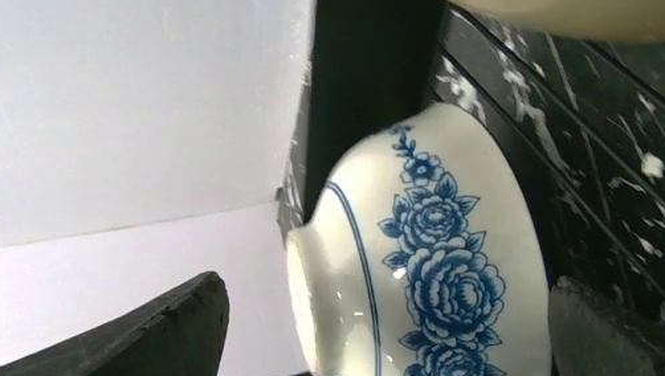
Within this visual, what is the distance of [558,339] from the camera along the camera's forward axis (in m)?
0.131

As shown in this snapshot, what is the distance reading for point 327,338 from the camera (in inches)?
6.33

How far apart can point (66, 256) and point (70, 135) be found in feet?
0.617

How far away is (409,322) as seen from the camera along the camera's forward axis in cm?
14.8

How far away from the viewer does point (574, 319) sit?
0.120 metres

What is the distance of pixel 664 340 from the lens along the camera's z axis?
3.58 inches

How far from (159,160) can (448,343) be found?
473 millimetres

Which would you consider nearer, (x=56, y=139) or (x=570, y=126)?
(x=570, y=126)

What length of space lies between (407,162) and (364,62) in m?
0.091

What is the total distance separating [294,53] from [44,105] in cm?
19.8

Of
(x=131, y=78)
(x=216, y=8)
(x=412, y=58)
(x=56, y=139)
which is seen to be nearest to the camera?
(x=412, y=58)

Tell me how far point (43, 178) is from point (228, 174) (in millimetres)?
170

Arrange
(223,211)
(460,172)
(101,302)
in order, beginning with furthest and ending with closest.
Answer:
(223,211), (101,302), (460,172)

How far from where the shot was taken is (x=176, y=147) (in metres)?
0.561

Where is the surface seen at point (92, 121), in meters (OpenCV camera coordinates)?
(-0.196, -0.054, 0.499)

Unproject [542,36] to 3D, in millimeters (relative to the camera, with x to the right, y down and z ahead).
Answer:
(70, -50, 186)

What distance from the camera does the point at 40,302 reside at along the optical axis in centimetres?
60.8

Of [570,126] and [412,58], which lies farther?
[412,58]

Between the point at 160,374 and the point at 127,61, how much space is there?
0.389 m

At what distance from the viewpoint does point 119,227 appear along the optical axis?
658mm

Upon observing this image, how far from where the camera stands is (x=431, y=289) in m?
0.147

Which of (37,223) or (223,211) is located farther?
(223,211)

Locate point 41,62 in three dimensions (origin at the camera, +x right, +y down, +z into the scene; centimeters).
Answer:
(-20.5, -8.8, 43.5)
